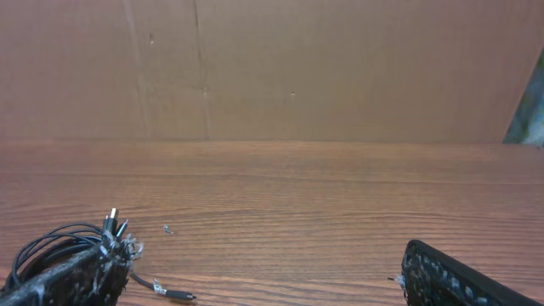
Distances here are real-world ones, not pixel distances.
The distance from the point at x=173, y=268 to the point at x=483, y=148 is 25 inches.
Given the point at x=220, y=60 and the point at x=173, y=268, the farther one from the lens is the point at x=220, y=60.
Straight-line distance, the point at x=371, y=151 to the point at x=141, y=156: 19 inches.
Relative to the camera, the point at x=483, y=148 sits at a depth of 23 inches.
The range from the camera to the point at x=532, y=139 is 24 inches.
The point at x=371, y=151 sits 23 inches from the camera.
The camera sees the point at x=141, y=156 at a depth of 22 inches.
